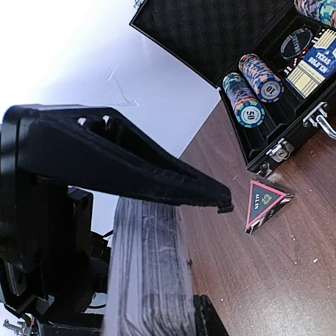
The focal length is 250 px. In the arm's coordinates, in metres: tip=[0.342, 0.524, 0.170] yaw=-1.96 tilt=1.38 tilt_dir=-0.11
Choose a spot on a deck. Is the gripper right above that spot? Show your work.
Deck: at (320, 63)
Spot straight below the gripper: (330, 317)
Error right in the picture ≈ 0.128 m (measured in the arm's xy plane; from this camera angle, the point appears left of the landing spot)
Error up in the picture ≈ 0.223 m
Picture right, in the arm's axes = (cos(yaw), sin(yaw)) = (cos(-1.96), sin(-1.96)) = (-0.379, -0.925)
Picture up, in the arm's axes = (-sin(yaw), cos(yaw)) = (0.925, -0.379)
Move = error right × picture right + error up × picture up = 0.128 × (-0.379, -0.925) + 0.223 × (0.925, -0.379) = (0.158, -0.203) m
Goal = tip + move = (0.342, 0.524) + (0.158, -0.203) = (0.500, 0.321) m
Distance to move = √(0.158² + (-0.203)²) = 0.257 m
Lined up (within 0.02 m)? 0.257 ≥ 0.02, so no
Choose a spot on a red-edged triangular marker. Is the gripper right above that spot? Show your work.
Red-edged triangular marker: at (267, 204)
Spot straight below the gripper: (330, 317)
Error right in the picture ≈ -0.023 m
Error up in the picture ≈ 0.136 m
Picture right, in the arm's axes = (cos(yaw), sin(yaw)) = (cos(-1.96), sin(-1.96)) = (-0.379, -0.925)
Picture up, in the arm's axes = (-sin(yaw), cos(yaw)) = (0.925, -0.379)
Move = error right × picture right + error up × picture up = -0.023 × (-0.379, -0.925) + 0.136 × (0.925, -0.379) = (0.135, -0.030) m
Goal = tip + move = (0.342, 0.524) + (0.135, -0.030) = (0.477, 0.494) m
Distance to move = √(0.135² + (-0.030)²) = 0.138 m
Lined up (within 0.02 m)? 0.138 ≥ 0.02, so no
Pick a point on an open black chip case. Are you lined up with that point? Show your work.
Open black chip case: at (302, 65)
Spot straight below the gripper: (330, 317)
Error right in the picture ≈ 0.110 m (measured in the arm's xy plane; from this camera angle, the point appears left of the landing spot)
Error up in the picture ≈ 0.247 m
Picture right, in the arm's axes = (cos(yaw), sin(yaw)) = (cos(-1.96), sin(-1.96)) = (-0.379, -0.925)
Picture up, in the arm's axes = (-sin(yaw), cos(yaw)) = (0.925, -0.379)
Move = error right × picture right + error up × picture up = 0.110 × (-0.379, -0.925) + 0.247 × (0.925, -0.379) = (0.187, -0.195) m
Goal = tip + move = (0.342, 0.524) + (0.187, -0.195) = (0.529, 0.329) m
Distance to move = √(0.187² + (-0.195)²) = 0.270 m
Lined up (within 0.02 m)? 0.270 ≥ 0.02, so no
